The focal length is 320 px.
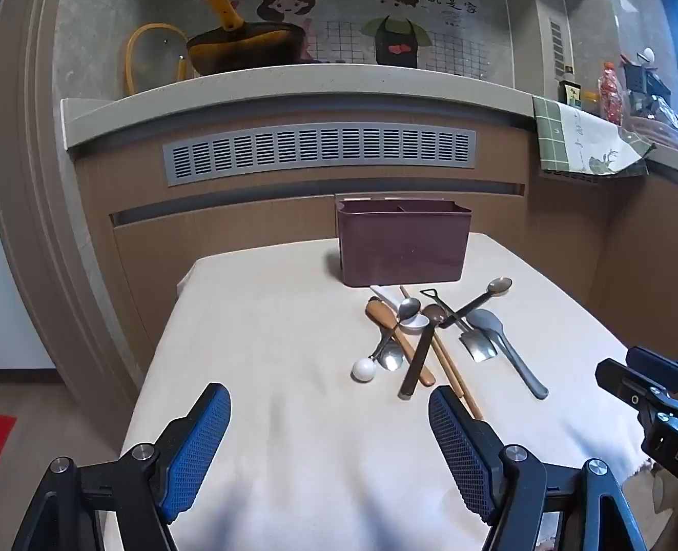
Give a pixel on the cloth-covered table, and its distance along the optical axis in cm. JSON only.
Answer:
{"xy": [275, 345], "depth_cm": 33.3}

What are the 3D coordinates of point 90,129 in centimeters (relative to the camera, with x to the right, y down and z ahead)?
(-44.0, -27.8, 39.3)

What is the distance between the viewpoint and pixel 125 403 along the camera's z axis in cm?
53.9

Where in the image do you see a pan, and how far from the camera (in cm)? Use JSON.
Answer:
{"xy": [245, 45], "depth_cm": 54.0}

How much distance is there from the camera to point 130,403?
21.61 inches

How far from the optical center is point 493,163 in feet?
1.94

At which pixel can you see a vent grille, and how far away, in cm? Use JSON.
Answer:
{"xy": [320, 153], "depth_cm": 53.1}

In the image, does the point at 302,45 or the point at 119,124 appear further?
the point at 302,45

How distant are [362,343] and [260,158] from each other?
0.37 meters

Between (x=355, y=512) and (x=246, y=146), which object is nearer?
(x=355, y=512)

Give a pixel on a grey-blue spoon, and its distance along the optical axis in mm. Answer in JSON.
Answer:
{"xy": [506, 348], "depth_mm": 308}

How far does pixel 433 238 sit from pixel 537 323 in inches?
7.23

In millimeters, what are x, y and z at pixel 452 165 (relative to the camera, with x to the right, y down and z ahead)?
(227, -223, 580)

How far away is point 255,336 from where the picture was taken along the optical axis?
0.35 metres

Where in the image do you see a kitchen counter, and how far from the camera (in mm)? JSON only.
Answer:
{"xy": [275, 89], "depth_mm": 447}

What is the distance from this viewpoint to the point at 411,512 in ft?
0.54

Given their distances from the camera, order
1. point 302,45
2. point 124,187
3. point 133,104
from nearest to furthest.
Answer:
point 133,104 < point 124,187 < point 302,45

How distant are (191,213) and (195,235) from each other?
0.140 feet

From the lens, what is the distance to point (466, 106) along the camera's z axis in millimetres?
529

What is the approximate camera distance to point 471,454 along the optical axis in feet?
0.23

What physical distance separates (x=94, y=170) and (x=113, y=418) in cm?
55.8

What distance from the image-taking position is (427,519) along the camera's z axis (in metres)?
0.16

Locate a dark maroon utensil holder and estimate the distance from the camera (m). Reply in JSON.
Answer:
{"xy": [402, 242], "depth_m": 0.414}
